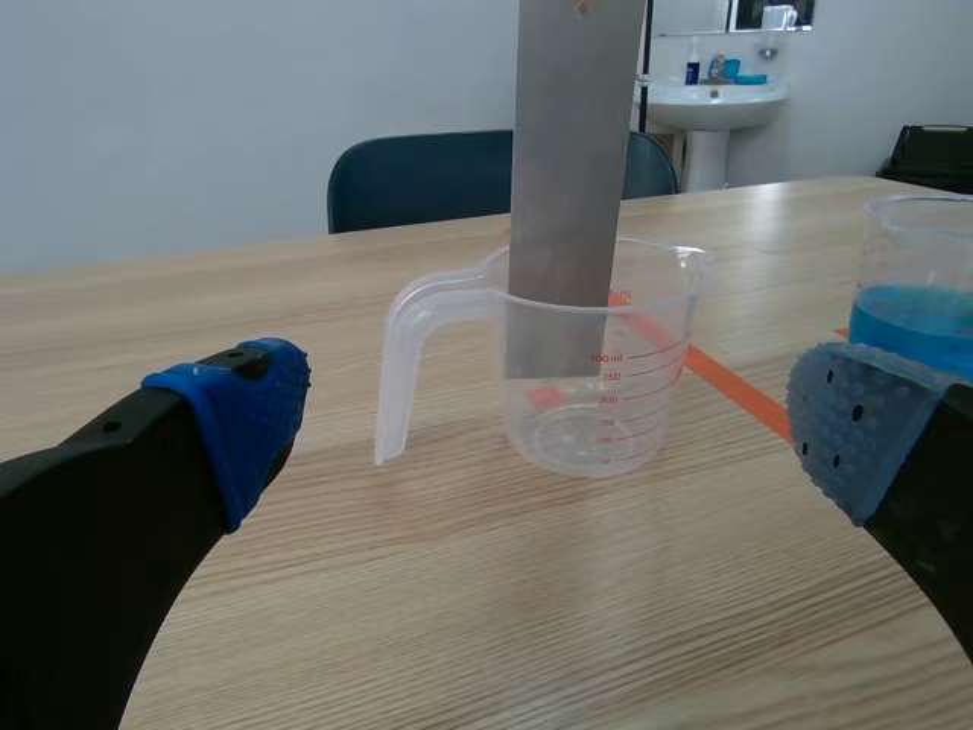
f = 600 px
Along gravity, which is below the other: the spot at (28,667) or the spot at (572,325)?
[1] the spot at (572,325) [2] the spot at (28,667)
[1] the spot at (572,325)
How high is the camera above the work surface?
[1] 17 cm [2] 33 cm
[1] 17 cm
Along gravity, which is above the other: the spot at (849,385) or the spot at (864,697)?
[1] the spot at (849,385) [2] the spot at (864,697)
[1] the spot at (849,385)
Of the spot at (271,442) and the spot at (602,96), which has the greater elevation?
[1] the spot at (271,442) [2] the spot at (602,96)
[2] the spot at (602,96)
